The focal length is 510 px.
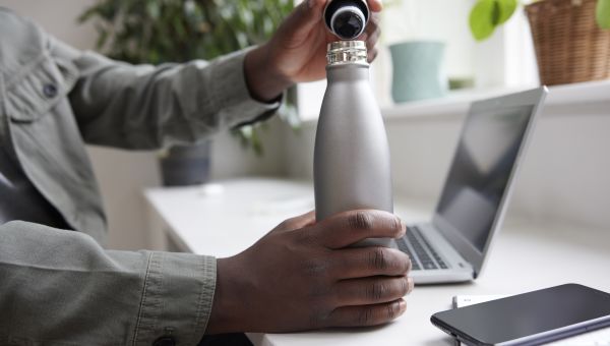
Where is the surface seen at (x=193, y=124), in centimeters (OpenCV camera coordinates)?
(-21, -9, 97)

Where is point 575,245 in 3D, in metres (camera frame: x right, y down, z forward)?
(0.36, 0.10, 0.68)

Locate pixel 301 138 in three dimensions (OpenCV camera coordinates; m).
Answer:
(-0.01, -0.13, 1.89)

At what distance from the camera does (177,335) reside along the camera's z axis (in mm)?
431

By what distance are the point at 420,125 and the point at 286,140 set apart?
954 mm

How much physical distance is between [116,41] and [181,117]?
3.25ft

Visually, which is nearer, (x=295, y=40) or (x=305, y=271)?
(x=305, y=271)

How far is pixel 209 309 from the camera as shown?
16.8 inches

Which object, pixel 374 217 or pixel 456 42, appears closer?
pixel 374 217

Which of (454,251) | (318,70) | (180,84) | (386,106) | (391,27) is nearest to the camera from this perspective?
(454,251)

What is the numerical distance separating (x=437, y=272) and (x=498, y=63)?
0.97m

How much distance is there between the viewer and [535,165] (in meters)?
0.90

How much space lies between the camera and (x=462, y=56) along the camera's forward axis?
1.49 meters

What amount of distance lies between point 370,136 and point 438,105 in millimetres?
663

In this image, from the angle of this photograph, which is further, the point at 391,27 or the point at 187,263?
the point at 391,27

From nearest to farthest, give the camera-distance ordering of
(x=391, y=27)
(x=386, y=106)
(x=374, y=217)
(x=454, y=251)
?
(x=374, y=217) < (x=454, y=251) < (x=386, y=106) < (x=391, y=27)

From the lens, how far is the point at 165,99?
98 centimetres

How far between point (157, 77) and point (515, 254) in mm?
727

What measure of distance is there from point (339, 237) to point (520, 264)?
0.31m

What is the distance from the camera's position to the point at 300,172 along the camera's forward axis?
191cm

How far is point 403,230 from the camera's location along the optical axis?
1.36 ft

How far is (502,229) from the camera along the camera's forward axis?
0.81m

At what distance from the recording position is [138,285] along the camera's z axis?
0.43m
